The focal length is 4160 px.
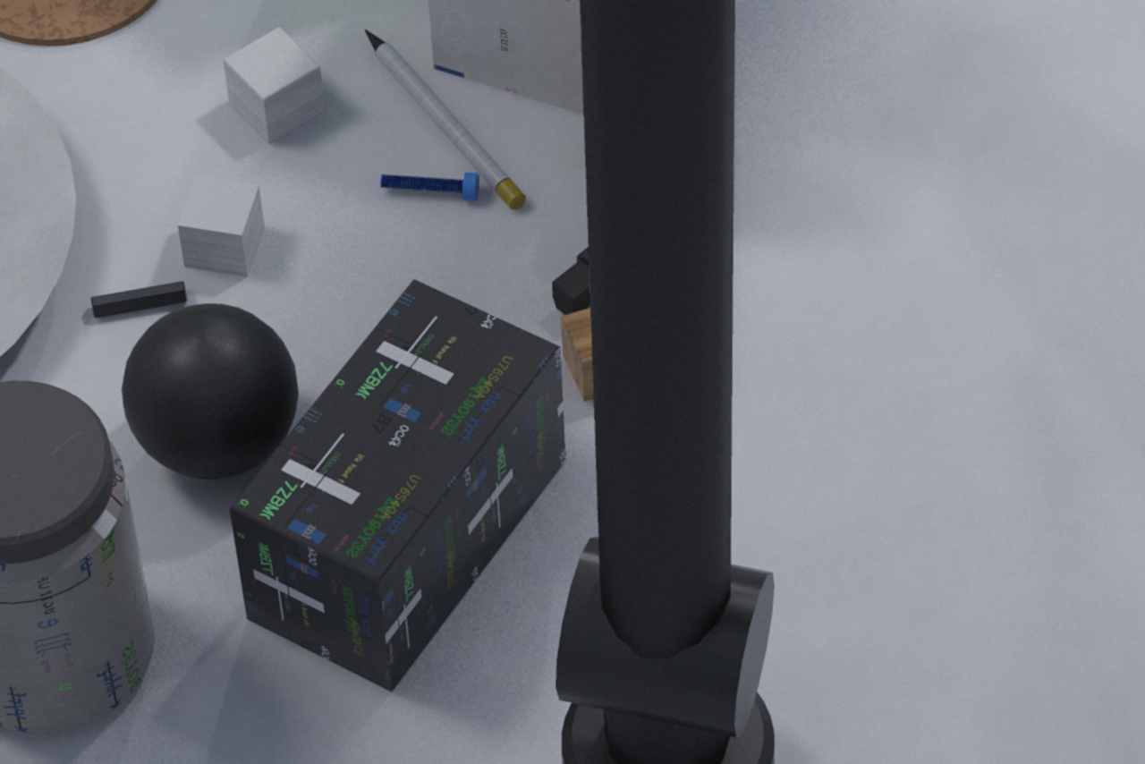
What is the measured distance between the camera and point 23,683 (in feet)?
4.888

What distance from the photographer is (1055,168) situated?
167.4 centimetres

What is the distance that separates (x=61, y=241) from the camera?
1.638m

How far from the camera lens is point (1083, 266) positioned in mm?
1643

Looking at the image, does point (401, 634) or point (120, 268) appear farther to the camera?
point (120, 268)

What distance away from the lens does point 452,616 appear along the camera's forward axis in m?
1.548

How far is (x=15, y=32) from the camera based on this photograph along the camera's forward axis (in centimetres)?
173.0

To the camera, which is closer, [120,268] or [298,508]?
[298,508]

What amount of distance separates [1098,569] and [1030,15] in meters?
0.280

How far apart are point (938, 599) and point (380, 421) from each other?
21.9 cm

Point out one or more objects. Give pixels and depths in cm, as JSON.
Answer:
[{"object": "pen", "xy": [447, 123], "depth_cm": 168.7}, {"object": "box", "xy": [400, 484], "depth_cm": 149.7}]

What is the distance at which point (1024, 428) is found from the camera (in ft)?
5.231

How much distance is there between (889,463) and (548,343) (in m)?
0.147

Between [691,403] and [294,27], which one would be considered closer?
[691,403]

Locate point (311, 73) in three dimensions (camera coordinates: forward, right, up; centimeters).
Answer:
(168.1, -10.5, 12.4)

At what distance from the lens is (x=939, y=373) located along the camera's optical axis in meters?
1.612

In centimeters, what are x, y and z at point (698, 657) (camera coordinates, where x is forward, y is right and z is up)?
(139.3, 4.2, -9.2)

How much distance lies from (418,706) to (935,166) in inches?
12.83
